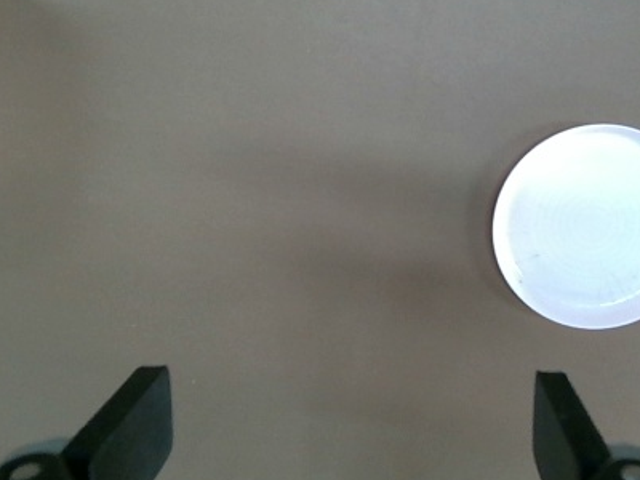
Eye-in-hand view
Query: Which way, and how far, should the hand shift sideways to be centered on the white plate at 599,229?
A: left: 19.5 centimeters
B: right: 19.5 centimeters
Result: B
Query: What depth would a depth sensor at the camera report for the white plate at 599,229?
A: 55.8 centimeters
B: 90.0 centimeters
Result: A
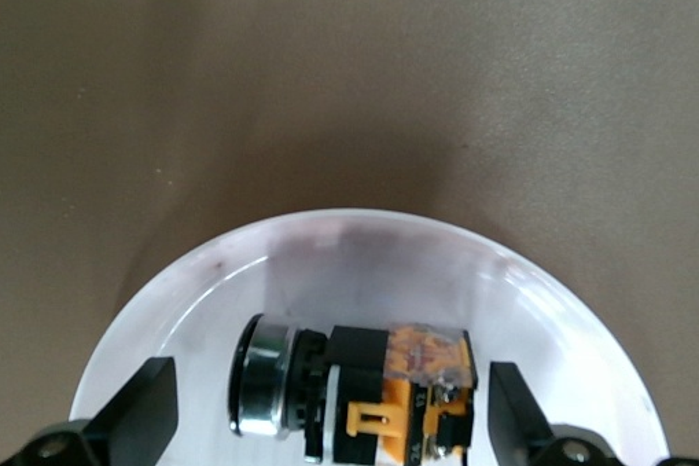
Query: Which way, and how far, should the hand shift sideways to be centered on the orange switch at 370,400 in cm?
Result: right: 1.0 centimeters
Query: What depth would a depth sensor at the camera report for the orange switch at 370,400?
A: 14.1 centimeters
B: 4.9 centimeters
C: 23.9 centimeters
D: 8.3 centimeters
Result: A
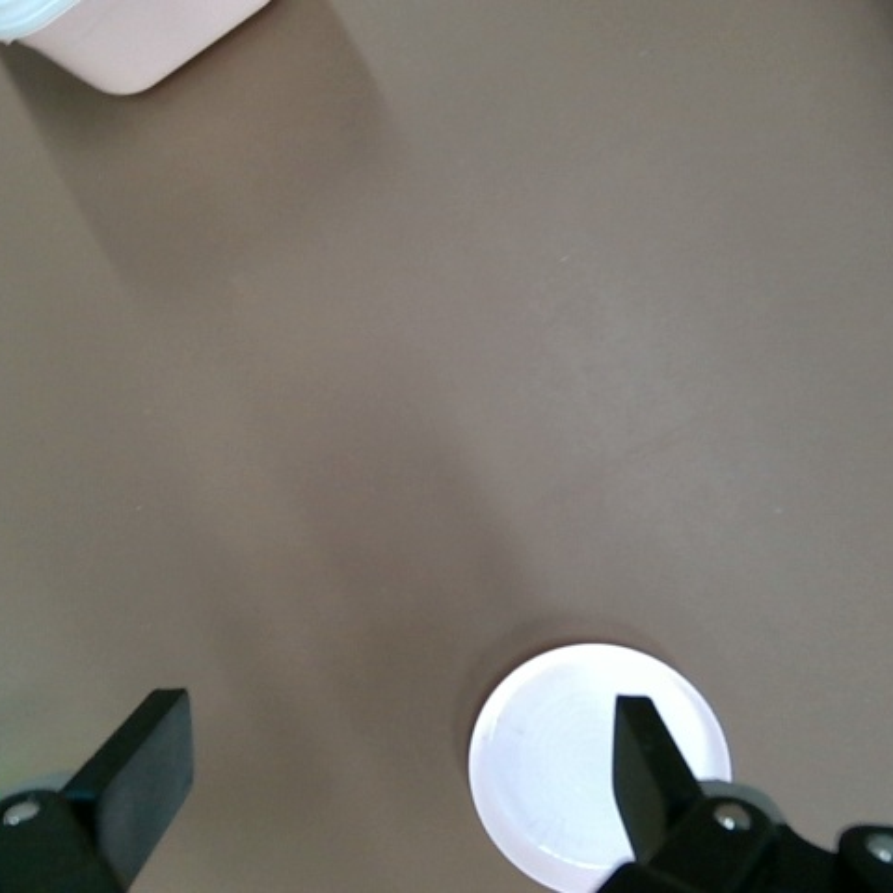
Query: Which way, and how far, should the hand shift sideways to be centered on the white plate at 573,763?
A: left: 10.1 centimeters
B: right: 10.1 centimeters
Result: B
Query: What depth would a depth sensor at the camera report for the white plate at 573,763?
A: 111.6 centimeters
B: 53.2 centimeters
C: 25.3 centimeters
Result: B
